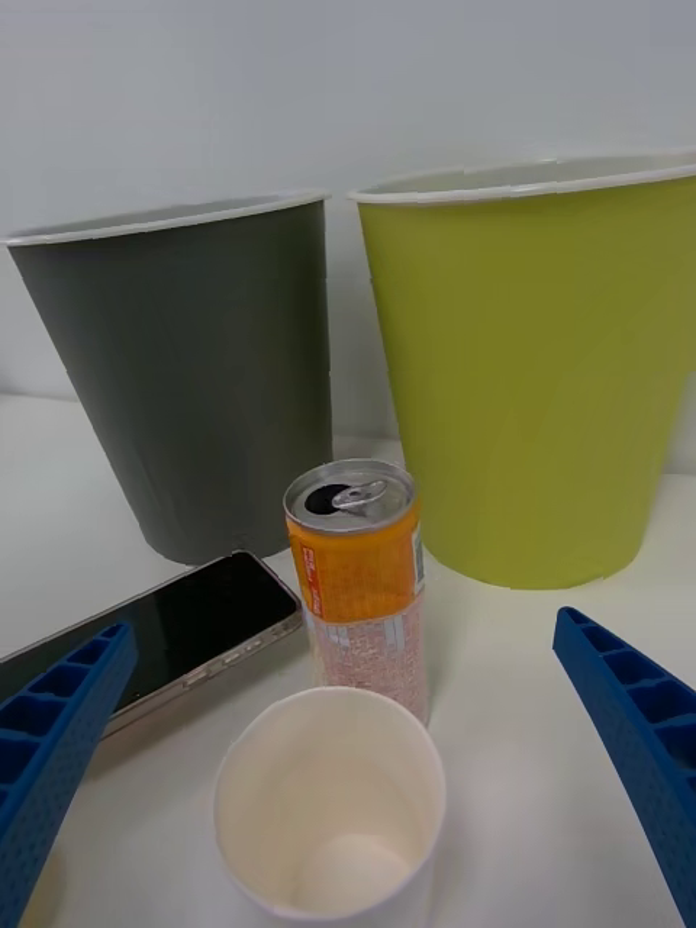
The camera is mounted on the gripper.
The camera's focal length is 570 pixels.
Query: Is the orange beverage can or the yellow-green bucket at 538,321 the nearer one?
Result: orange beverage can
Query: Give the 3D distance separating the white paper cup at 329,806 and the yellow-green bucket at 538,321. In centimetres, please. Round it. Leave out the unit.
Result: 22
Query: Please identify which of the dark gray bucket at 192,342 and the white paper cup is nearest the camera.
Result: white paper cup
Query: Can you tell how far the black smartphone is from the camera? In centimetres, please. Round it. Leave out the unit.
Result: 30
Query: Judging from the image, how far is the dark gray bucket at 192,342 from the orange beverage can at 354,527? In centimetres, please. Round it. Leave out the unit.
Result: 17
